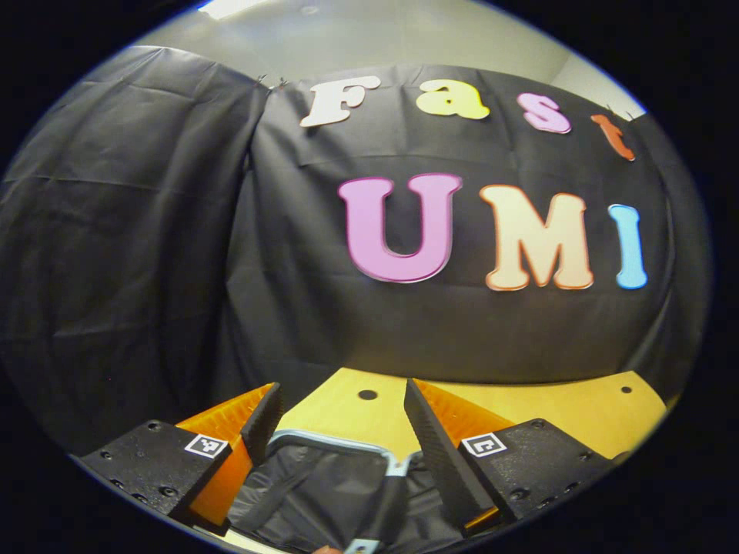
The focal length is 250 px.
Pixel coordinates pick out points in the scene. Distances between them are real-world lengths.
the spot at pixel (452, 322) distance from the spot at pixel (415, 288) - 0.142 metres
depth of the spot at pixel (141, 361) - 0.402 metres
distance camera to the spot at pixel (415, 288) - 0.628 metres
